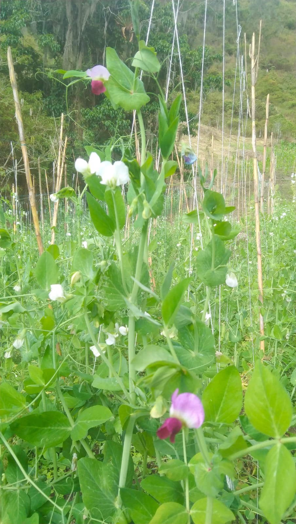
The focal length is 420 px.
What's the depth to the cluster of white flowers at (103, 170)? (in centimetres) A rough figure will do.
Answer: The camera is 35 centimetres from the cluster of white flowers at (103, 170).
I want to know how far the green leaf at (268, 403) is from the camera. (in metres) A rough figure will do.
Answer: About 0.28 metres.
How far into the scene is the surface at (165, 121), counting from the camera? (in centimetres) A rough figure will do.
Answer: It's 34 centimetres away.
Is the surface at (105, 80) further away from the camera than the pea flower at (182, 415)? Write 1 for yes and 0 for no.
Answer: 1
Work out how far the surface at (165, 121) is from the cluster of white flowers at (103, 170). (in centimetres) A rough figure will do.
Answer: Around 6 centimetres.
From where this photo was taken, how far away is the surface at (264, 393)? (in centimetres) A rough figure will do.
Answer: It's roughly 28 centimetres from the lens.
